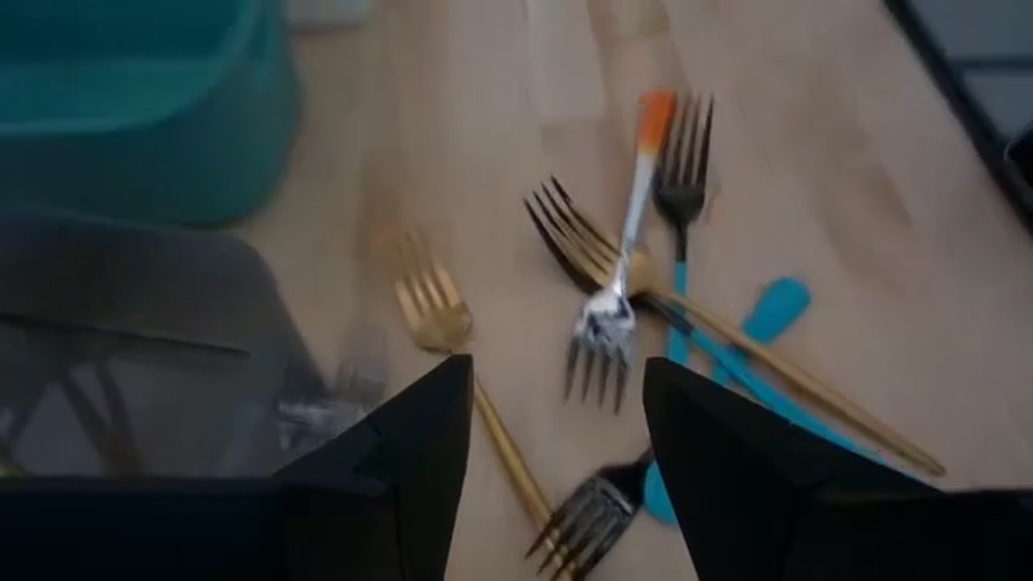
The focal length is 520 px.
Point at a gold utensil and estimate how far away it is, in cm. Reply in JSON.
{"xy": [578, 236], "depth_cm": 25.1}
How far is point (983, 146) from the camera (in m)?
0.289
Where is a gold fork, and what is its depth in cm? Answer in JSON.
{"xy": [436, 312], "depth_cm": 23.6}
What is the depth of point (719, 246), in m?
0.258
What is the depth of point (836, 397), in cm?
21.8
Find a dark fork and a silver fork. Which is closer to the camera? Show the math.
Dark fork: pixel (589, 522), depth ≈ 19.1 cm
Silver fork: pixel (604, 328), depth ≈ 23.1 cm
Comparison: 19.1 < 23.1
Closer: dark fork
